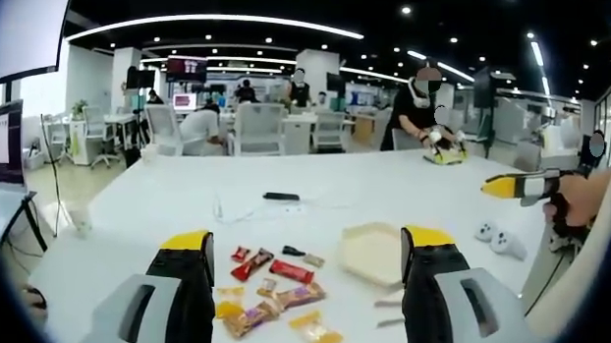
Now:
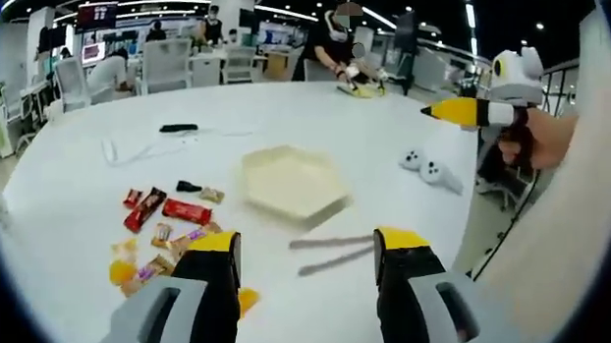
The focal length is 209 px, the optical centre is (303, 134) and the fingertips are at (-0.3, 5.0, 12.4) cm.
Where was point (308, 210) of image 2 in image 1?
[391, 278]
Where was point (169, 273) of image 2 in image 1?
[274, 316]
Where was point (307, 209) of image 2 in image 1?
[391, 277]
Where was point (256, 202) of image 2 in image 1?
[351, 269]
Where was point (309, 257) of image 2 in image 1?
[388, 314]
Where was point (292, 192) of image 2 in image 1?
[380, 262]
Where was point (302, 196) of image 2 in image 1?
[387, 265]
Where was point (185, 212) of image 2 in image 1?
[290, 272]
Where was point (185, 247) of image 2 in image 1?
[289, 299]
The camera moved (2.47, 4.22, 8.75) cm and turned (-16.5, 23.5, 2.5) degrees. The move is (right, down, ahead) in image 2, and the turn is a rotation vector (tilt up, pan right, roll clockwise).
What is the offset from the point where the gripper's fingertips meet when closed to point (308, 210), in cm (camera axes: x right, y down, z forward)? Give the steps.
In image 1: (391, 278)
Lens distortion: too large to triangulate
Depth ≈ 33.0 cm
Right of the camera ≈ 0.9 cm
Down from the camera ≈ 12.6 cm
From the fingertips = (right, down, depth) - fingertips = (0.9, 12.6, 33.0) - (-0.3, 5.0, 12.4) = (1.2, 7.6, 20.6) cm
If I closed now, would that point be between the fingertips? no
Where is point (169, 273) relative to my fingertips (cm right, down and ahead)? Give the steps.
In image 1: (274, 316)
Lens distortion: too large to triangulate
Depth ≈ 17.2 cm
Right of the camera ≈ -16.4 cm
Down from the camera ≈ 17.0 cm
From the fingertips = (right, down, depth) - fingertips = (-16.4, 17.0, 17.2) - (-0.3, 5.0, 12.4) = (-16.1, 12.0, 4.8) cm
If I closed now, would that point be between the fingertips? no
